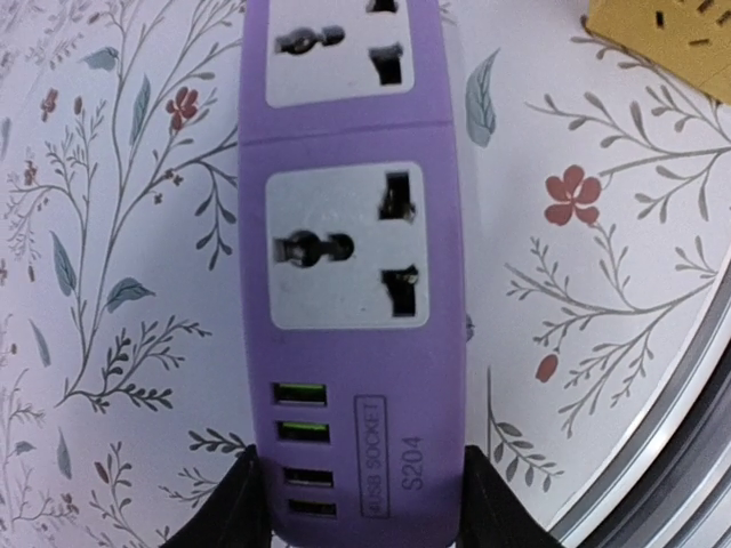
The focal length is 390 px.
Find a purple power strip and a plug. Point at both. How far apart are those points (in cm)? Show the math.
Purple power strip: at (371, 482), depth: about 7.8 cm
Plug: at (334, 50), depth: about 7.9 cm
Gap across the image: about 9.7 cm
Depth gap = 7.9 - 7.8 = 0.1 cm
Total distance = sqrt(gap across the image^2 + depth gap^2) = sqrt(9.7^2 + 0.1^2) = 9.7 cm
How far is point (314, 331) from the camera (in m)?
0.080
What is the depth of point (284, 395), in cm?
8.1
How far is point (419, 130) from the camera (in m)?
0.076
